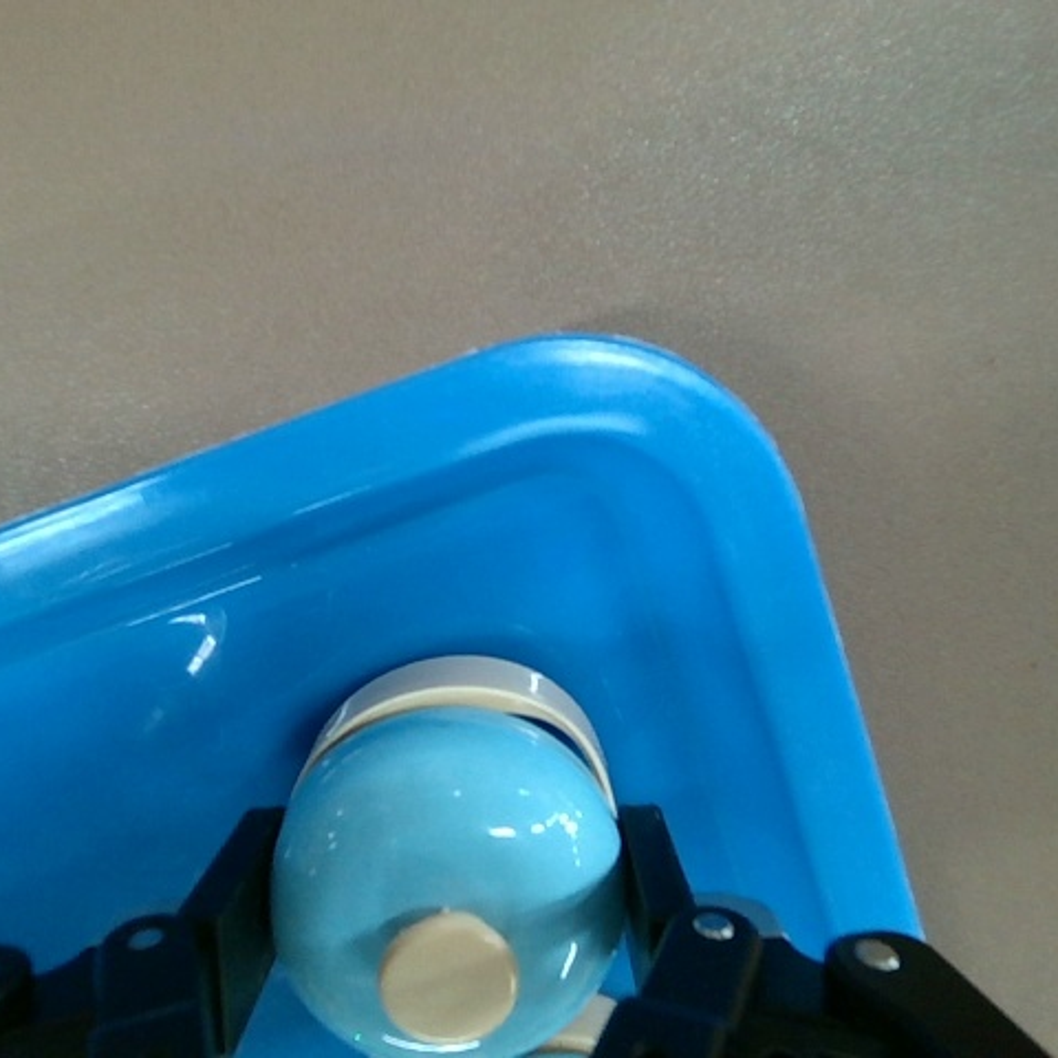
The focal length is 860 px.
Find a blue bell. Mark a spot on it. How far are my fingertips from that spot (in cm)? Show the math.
Where the fingertips would meet: pixel (451, 843), depth ~ 16.4 cm
Blue bell: pixel (437, 871), depth ~ 12.2 cm
Ahead = object depth - fingertip depth = 12.2 - 16.4 = -4.2 cm
Right of the fingertips ~ 0.1 cm
Down from the fingertips ~ -1.1 cm
Straight-line distance = sqrt(ahead**2 + right**2 + down**2) = sqrt((-4.2)**2 + 0.1**2 + (-1.1)**2) = 4.3 cm
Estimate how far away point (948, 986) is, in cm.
9.8
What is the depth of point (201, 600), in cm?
15.7
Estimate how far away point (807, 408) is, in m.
0.158
